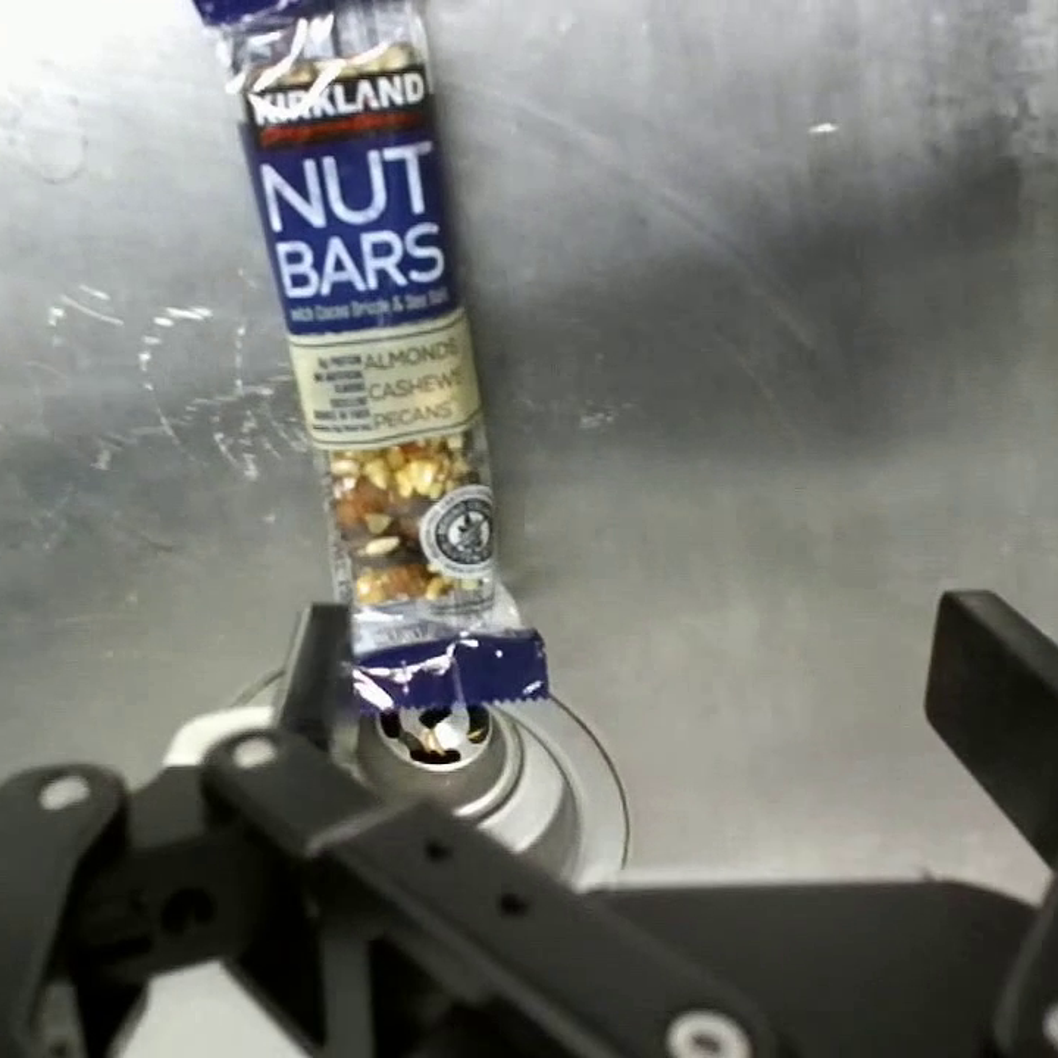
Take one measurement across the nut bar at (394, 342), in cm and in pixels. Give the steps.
Physical size ≈ 3.6 cm
Edge pixels: (292, 367), (470, 325)
Size in pixels = √((470 - 292)² + (367 - 325)²) = 183 px
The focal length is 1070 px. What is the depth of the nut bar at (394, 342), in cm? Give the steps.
Distance from the camera = focal length × physical size / size in pixels = 1070 × 3.6 / 183 = 21.0 cm
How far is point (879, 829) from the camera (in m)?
0.265
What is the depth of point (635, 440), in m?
0.230
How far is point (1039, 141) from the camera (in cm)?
19.6
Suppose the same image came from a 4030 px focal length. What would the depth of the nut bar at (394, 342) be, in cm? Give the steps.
Distance from the camera = focal length × physical size / size in pixels = 4030 × 3.6 / 183 = 79.3 cm
